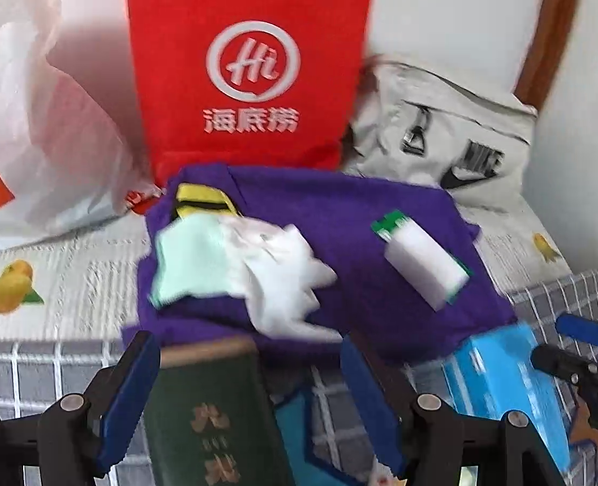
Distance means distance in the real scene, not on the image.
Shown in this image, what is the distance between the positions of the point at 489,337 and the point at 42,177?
40.3 centimetres

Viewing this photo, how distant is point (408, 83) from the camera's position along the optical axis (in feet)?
1.180

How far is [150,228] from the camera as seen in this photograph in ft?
0.935

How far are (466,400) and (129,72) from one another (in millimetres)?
505

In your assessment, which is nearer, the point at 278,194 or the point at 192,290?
the point at 192,290

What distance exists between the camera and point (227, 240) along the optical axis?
25.4cm

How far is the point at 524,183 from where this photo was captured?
635mm

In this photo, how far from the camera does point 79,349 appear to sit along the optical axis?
0.207 metres

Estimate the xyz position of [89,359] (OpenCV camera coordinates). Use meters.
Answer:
(-0.158, 0.090, 0.205)

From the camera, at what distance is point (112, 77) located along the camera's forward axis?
1.065ft

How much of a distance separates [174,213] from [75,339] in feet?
0.479

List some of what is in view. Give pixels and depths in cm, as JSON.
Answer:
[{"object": "green box", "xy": [217, 437], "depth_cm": 15.8}, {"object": "red paper bag", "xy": [250, 60], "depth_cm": 27.2}]

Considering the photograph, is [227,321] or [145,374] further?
[227,321]

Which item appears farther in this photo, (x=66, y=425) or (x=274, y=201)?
(x=274, y=201)

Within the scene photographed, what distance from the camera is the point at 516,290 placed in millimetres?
352

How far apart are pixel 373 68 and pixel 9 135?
392 mm

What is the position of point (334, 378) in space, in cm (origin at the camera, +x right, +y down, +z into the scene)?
(3.2, 11.0, 25.5)

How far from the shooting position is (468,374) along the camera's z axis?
24.2 centimetres
